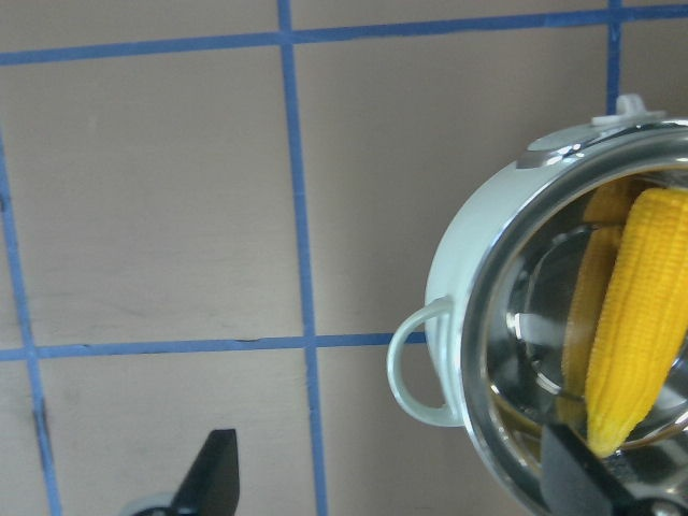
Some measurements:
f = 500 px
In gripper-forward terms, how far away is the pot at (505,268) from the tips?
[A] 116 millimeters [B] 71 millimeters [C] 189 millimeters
A
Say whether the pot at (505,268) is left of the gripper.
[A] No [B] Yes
A
